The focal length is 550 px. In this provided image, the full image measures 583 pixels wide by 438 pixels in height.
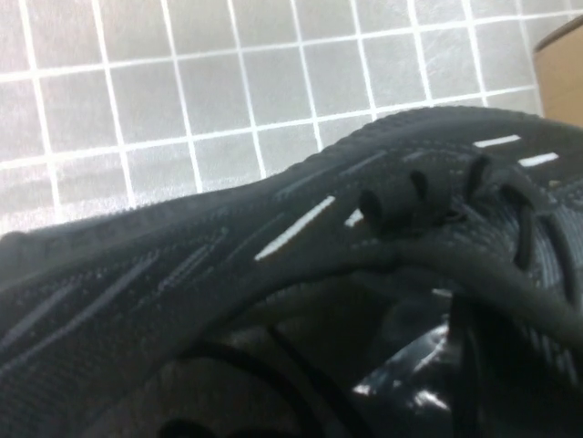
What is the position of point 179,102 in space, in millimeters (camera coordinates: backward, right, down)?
(-328, -62, -73)

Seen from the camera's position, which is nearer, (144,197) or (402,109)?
(144,197)

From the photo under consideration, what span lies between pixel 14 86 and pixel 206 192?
0.397 ft

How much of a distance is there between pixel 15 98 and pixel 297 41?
0.169 metres

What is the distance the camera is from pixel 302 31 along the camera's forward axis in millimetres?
347

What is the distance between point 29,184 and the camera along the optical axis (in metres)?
0.308

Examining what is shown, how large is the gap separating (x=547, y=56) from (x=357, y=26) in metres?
0.127

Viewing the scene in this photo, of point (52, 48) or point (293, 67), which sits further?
point (293, 67)

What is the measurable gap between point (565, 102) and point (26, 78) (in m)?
0.327

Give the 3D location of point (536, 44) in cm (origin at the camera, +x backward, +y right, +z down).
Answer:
(-38.0, 17.4, -12.5)

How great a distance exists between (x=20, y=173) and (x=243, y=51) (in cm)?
14.8

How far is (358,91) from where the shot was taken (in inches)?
13.85

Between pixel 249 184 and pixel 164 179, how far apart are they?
0.163 feet

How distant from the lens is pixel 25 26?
1.029 ft

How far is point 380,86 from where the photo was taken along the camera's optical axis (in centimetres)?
35.5

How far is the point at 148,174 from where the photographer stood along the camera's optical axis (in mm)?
321

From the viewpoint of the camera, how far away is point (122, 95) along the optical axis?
1.055 ft

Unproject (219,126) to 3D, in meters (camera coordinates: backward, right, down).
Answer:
(-0.332, -0.039, -0.060)

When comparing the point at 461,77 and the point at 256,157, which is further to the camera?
the point at 461,77

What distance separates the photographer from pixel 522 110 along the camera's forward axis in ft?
1.228

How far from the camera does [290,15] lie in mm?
346
